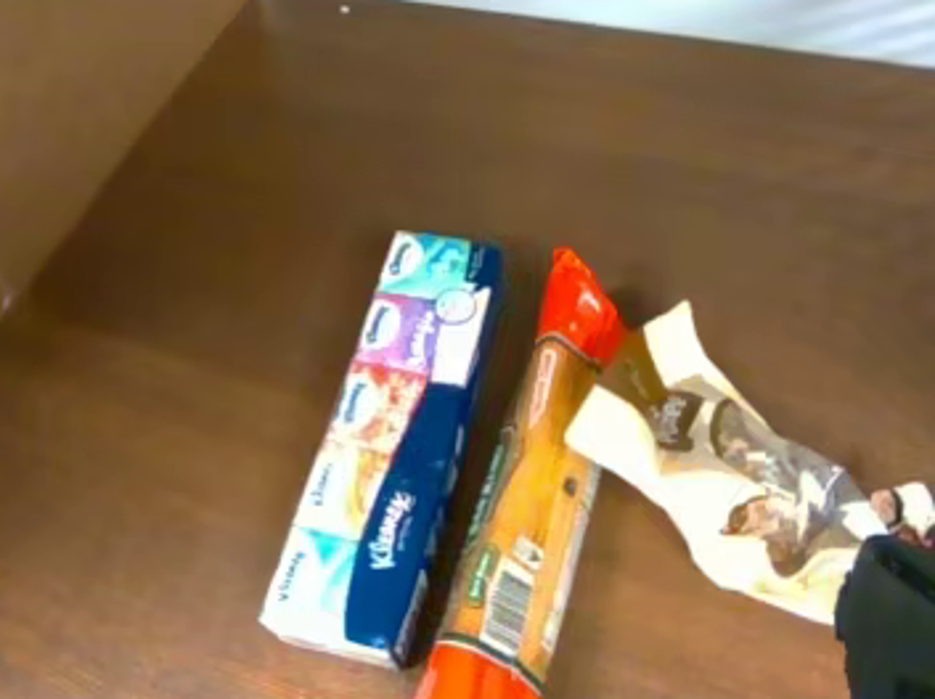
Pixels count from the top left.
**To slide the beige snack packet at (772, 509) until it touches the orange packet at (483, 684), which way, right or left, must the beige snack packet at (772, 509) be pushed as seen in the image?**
left

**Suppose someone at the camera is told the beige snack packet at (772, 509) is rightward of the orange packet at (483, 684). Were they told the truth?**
yes

